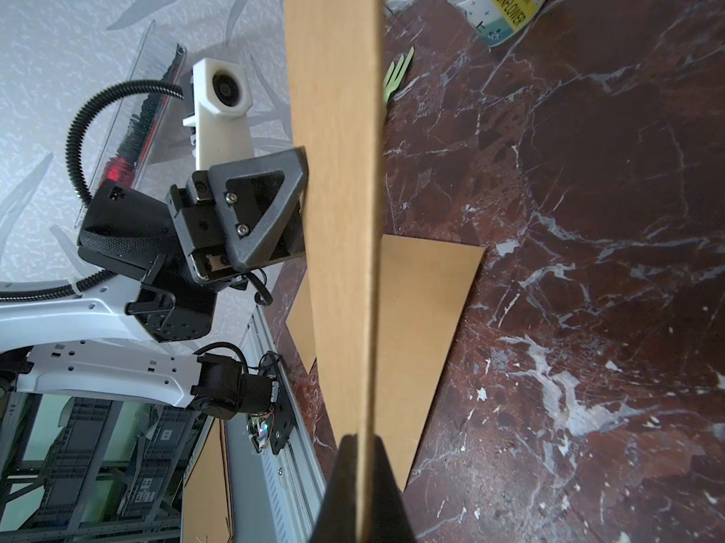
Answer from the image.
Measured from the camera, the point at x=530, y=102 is 12.2 inches away.
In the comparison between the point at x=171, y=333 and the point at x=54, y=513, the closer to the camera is the point at x=171, y=333.
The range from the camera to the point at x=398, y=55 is 23.0 inches.
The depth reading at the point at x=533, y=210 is 10.8 inches.
